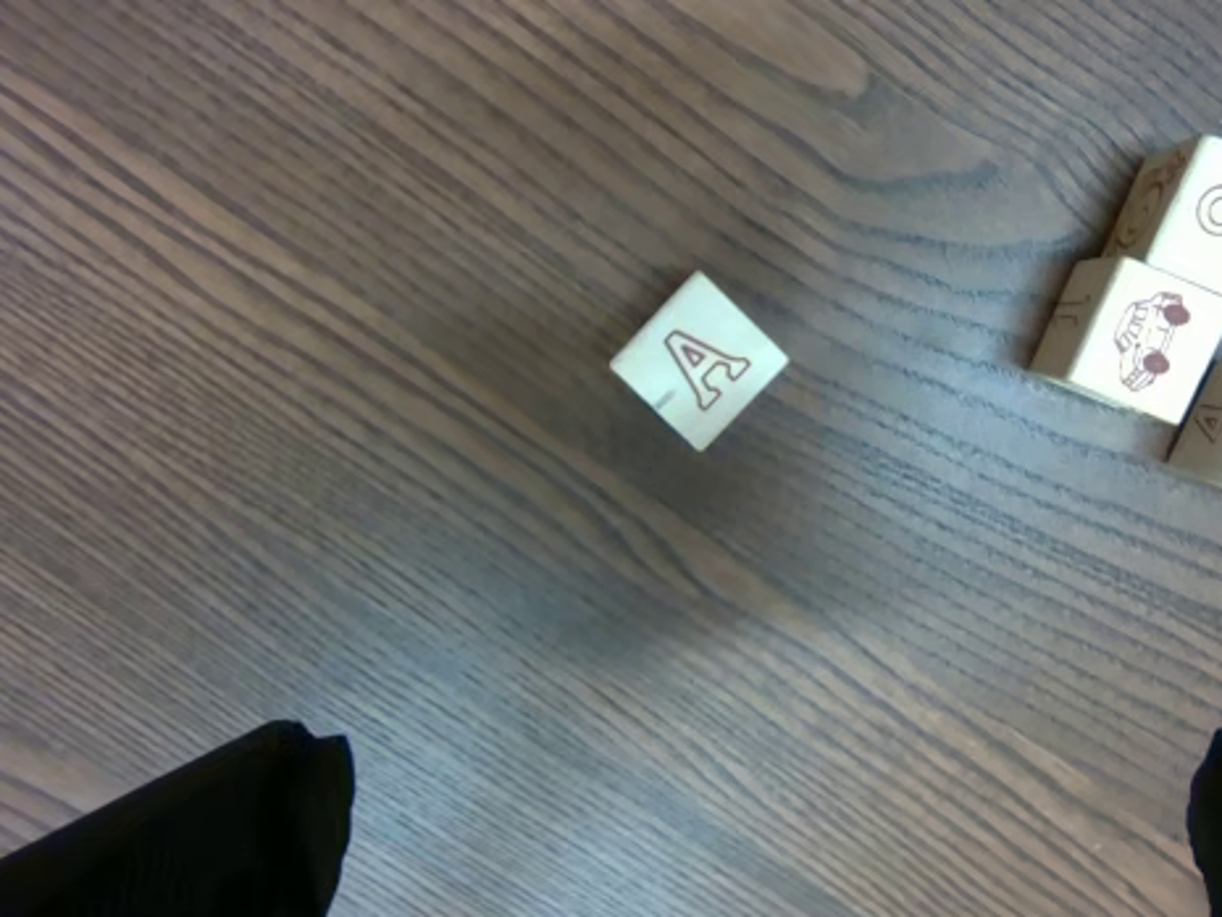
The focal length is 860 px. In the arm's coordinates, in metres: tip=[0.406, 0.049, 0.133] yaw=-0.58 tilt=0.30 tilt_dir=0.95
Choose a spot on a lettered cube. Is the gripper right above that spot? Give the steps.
Lettered cube: at (697, 363)
Where the gripper would land: (729, 522)
Gap right in the image ~ -0.008 m
Gap up in the image ~ 0.043 m
Image right, in the arm's axes = (cos(yaw), sin(yaw)) = (cos(-0.58), sin(-0.58)) = (0.836, -0.548)
Image up, in the arm's axes = (-sin(yaw), cos(yaw)) = (0.548, 0.836)
Move = gap right * image right + gap up * image up = -0.008 * (0.836, -0.548) + 0.043 * (0.548, 0.836) = (0.017, 0.040) m
Goal = tip + move = (0.406, 0.049) + (0.017, 0.040) = (0.423, 0.089) m
Length of the move = sqrt(0.017**2 + 0.040**2) = 0.043 m
Lined up (within 0.02 m)? 0.043 >= 0.02, so no
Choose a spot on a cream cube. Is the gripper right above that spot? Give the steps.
Cream cube: at (1136, 329)
Where the gripper would land: (729, 522)
Gap right in the image ~ 0.092 m
Gap up in the image ~ 0.052 m
Image right, in the arm's axes = (cos(yaw), sin(yaw)) = (cos(-0.58), sin(-0.58)) = (0.836, -0.548)
Image up, in the arm's axes = (-sin(yaw), cos(yaw)) = (0.548, 0.836)
Move = gap right * image right + gap up * image up = 0.092 * (0.836, -0.548) + 0.052 * (0.548, 0.836) = (0.105, -0.007) m
Goal = tip + move = (0.406, 0.049) + (0.105, -0.007) = (0.511, 0.042) m
Length of the move = sqrt(0.105**2 + (-0.007)**2) = 0.105 m
Lined up (within 0.02 m)? 0.105 >= 0.02, so no
